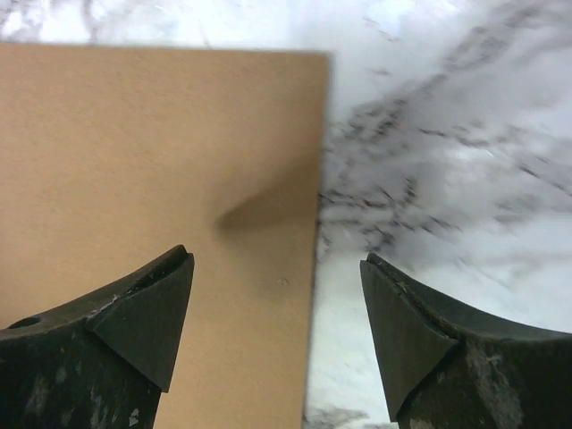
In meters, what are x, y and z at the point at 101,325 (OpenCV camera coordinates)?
(-0.044, 0.026, 0.082)

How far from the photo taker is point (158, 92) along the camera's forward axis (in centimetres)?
14.8

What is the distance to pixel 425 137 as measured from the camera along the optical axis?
0.131m

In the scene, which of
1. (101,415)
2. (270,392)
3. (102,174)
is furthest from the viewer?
(270,392)

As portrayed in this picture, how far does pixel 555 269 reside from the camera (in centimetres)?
13.9

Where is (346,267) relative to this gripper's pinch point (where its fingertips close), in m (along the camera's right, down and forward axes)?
(0.032, 0.004, 0.012)

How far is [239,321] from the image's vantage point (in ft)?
0.622

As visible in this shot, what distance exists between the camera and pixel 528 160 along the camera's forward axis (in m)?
0.125

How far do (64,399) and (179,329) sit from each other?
77mm

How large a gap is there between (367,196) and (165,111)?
94mm

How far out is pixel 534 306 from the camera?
0.147 m

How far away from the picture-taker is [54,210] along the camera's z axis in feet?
0.619

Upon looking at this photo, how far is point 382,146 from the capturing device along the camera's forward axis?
13.6 cm

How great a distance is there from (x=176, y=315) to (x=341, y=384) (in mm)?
104

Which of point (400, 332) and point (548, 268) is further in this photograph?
point (548, 268)

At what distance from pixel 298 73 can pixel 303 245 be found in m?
0.073

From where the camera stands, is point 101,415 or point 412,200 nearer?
point 101,415

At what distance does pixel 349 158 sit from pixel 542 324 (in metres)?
0.111

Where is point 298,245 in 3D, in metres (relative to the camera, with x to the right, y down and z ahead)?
(0.005, 0.013, 0.162)

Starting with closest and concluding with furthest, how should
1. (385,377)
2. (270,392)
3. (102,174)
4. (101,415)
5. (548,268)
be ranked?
(101,415), (385,377), (548,268), (102,174), (270,392)

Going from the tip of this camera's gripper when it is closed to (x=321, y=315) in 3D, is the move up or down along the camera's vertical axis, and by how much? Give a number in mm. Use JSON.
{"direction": "down", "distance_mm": 30}

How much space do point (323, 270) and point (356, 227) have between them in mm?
27

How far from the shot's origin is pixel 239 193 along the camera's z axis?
158 millimetres

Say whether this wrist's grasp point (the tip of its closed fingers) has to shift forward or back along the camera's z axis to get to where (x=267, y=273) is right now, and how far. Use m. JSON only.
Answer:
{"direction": "forward", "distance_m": 0.024}

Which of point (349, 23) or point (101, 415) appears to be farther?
point (349, 23)

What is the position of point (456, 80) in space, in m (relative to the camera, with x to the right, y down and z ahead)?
(0.058, -0.047, 0.121)

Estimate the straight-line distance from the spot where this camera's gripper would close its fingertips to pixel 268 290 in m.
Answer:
0.033
